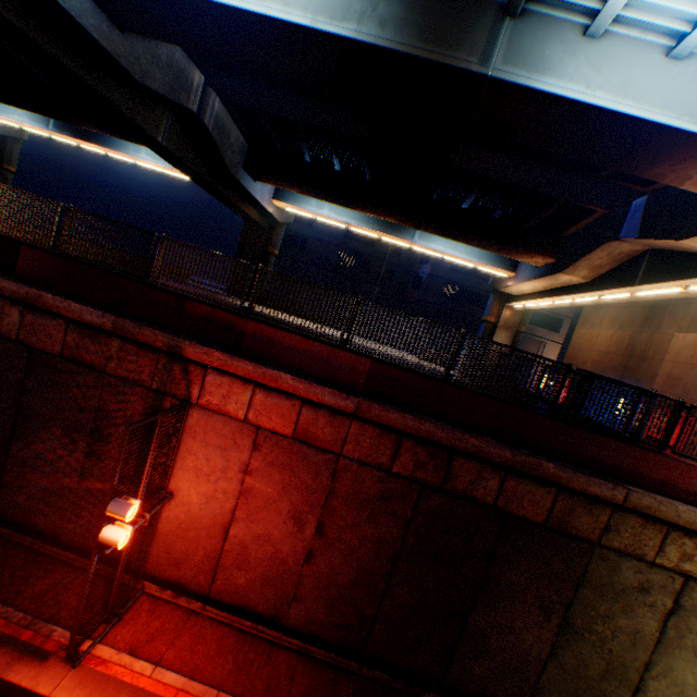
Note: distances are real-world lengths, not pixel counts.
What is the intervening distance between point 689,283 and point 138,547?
1847cm

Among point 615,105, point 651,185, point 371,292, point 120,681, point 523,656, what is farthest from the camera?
point 371,292

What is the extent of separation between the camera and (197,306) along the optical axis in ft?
27.3

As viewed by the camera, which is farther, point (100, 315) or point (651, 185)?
point (651, 185)

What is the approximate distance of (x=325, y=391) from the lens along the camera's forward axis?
7848 mm

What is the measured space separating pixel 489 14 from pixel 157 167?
1030 inches

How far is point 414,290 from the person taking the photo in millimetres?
40719

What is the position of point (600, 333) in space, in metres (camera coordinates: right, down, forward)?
(16.85, -0.98, 23.30)

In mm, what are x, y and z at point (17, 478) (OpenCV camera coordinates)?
(-8477, 3338, 8938)

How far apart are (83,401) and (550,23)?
13.7 metres

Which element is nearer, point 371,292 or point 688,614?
point 688,614

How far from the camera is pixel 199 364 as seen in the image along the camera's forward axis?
27.0 ft

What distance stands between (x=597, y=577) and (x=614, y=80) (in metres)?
10.9

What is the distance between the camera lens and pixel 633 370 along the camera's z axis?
19.4 metres

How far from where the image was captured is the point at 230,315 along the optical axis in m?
8.28

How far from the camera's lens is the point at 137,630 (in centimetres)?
770

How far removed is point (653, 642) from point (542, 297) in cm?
1767

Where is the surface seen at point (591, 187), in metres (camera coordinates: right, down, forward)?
(10.31, -6.80, 14.76)

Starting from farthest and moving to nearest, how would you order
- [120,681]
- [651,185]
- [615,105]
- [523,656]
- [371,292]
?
[371,292] > [651,185] > [523,656] > [615,105] > [120,681]

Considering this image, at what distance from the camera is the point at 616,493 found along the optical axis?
24.5 ft

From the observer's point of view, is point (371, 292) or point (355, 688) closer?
point (355, 688)

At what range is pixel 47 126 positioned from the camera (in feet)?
84.6

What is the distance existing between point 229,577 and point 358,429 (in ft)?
16.4
